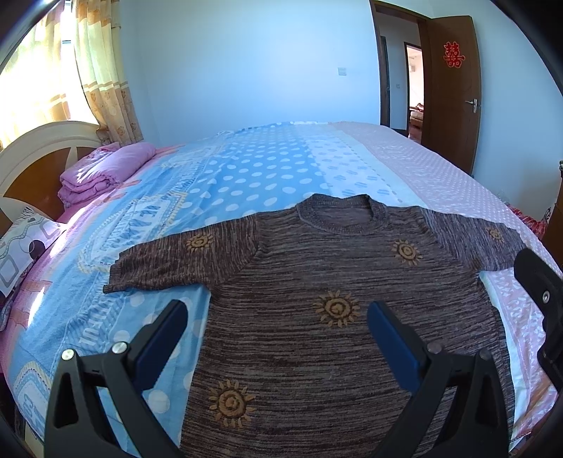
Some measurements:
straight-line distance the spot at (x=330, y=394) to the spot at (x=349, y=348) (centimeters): 5
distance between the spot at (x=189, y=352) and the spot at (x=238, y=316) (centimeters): 8
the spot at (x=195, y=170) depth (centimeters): 69
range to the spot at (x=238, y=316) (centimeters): 25
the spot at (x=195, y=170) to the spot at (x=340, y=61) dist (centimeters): 197
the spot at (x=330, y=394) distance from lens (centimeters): 16
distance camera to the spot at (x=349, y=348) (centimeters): 20
